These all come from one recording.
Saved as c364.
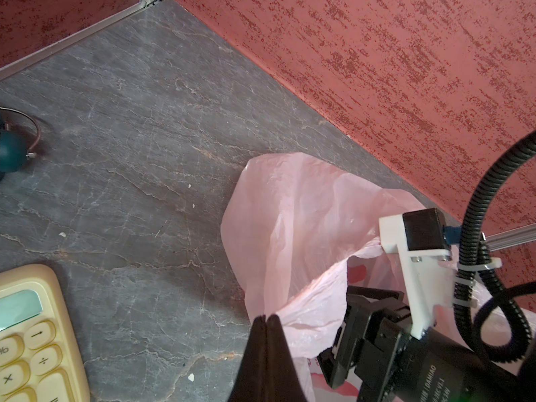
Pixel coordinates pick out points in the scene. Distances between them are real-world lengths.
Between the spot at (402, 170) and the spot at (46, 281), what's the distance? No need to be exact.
78 centimeters

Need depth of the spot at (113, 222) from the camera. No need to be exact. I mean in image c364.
25 centimeters

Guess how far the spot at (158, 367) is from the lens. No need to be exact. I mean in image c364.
22 centimeters

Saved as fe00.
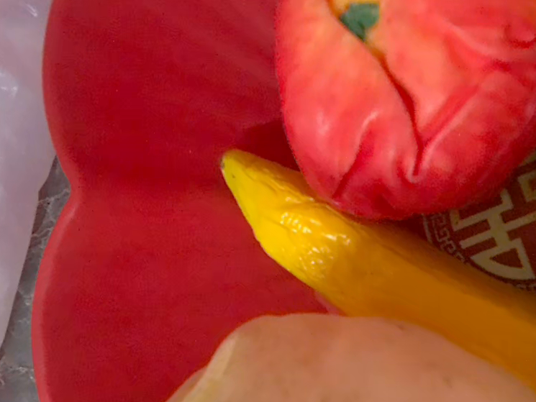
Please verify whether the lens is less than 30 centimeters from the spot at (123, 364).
yes

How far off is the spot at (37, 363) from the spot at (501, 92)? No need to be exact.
12 centimeters

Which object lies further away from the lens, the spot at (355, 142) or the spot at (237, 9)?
the spot at (237, 9)

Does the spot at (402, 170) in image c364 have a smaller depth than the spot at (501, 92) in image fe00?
no

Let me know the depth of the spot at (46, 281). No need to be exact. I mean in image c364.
19 centimeters

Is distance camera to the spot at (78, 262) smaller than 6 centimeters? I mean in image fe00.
no

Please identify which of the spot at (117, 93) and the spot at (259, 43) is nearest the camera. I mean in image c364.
the spot at (117, 93)

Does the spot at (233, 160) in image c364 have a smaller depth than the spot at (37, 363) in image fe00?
no

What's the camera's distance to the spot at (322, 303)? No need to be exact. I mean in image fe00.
16 centimeters

